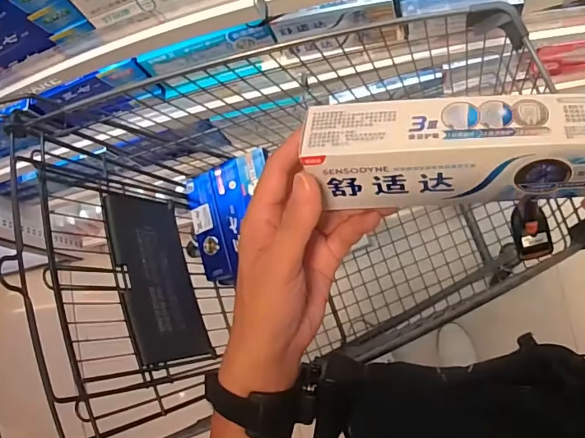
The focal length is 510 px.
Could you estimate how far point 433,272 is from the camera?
0.851 meters

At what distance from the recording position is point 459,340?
46.36 inches

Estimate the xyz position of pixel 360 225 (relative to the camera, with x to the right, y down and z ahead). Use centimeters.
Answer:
(4.4, 0.4, 32.2)

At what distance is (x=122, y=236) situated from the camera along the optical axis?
0.749 meters

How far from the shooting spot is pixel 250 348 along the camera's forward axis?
0.299 m

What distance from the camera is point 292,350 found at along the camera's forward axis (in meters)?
0.311

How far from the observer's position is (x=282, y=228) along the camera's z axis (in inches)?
11.30

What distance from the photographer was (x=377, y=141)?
0.878 ft

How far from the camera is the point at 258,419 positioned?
31.1 cm

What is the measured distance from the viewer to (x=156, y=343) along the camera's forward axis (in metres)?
0.706
